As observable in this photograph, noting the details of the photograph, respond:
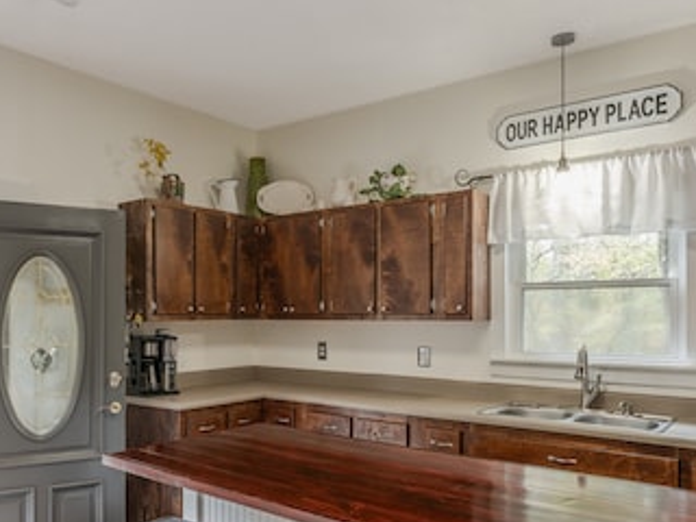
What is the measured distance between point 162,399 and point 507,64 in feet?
9.90

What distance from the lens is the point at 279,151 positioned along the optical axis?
5.34 meters

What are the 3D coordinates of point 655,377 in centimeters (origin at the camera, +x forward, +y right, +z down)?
(382, 164, 66)

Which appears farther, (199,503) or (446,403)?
(446,403)

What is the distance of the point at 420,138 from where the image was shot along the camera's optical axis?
466cm

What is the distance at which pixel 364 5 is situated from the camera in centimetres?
334

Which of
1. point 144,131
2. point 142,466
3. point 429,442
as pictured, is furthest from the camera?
point 144,131

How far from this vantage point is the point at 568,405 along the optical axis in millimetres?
3990

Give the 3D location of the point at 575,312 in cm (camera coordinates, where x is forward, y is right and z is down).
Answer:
(416, 133, 33)

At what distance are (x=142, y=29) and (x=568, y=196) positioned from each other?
2.63 m

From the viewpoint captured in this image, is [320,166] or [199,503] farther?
[320,166]

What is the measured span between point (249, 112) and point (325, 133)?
617 mm

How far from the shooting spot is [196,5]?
10.5 ft

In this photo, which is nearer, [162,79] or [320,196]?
[162,79]

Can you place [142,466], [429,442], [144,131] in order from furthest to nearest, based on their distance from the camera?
[144,131]
[429,442]
[142,466]

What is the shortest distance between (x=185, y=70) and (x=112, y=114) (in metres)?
0.59

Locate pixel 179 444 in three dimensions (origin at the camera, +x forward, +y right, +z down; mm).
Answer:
(2483, -703, 765)

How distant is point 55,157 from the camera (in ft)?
12.2

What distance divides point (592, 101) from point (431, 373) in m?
1.91

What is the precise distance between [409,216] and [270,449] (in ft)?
7.29

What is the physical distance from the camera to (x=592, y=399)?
388 cm

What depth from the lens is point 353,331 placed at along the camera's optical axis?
4.80 metres

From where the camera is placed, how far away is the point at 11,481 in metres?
3.08
